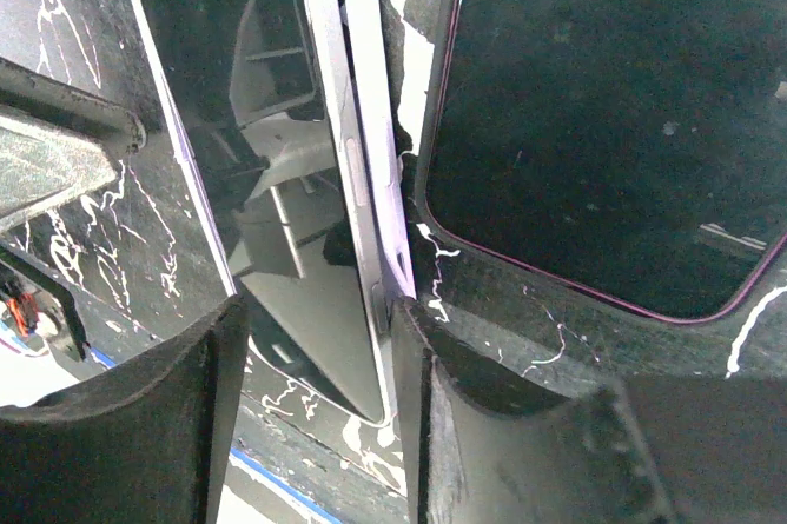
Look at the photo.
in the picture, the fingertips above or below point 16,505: above
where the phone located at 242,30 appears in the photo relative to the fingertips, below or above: above
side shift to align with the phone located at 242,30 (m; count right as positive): -0.019
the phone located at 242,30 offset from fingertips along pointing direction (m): 0.052
